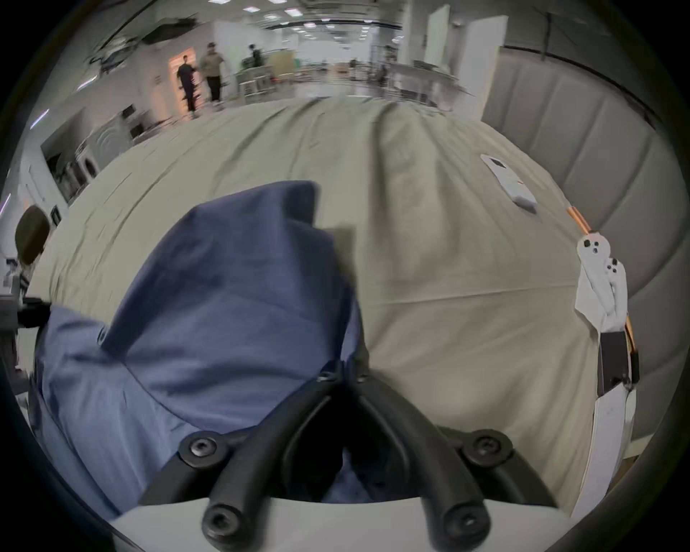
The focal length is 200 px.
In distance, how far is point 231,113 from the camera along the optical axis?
44.6 centimetres

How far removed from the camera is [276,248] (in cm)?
13.0

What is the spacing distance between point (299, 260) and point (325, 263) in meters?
0.017

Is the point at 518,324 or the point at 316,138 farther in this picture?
the point at 316,138

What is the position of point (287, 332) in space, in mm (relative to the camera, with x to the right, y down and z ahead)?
(-33, 33, 112)

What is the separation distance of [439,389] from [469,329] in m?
0.046

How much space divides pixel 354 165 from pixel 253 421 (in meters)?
0.256

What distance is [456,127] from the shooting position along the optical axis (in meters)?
0.422

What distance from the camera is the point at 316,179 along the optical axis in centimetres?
19.9

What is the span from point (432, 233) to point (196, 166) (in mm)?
337

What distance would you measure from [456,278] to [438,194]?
0.112m

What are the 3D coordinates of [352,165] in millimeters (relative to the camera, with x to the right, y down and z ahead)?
(8, -130, 219)

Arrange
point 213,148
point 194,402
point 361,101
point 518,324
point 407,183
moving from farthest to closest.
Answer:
point 361,101 → point 213,148 → point 407,183 → point 518,324 → point 194,402

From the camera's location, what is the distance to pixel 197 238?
13.6 centimetres

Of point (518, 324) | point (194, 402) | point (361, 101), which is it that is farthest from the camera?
point (361, 101)

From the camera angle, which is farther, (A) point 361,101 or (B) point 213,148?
(A) point 361,101

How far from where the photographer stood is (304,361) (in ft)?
0.338

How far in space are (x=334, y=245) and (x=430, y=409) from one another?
0.125m

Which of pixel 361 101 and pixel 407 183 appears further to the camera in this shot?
pixel 361 101

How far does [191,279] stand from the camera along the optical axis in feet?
0.411

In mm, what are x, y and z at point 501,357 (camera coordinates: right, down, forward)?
(109, 57, 108)

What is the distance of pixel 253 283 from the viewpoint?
127mm

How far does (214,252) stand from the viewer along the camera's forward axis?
0.134 metres
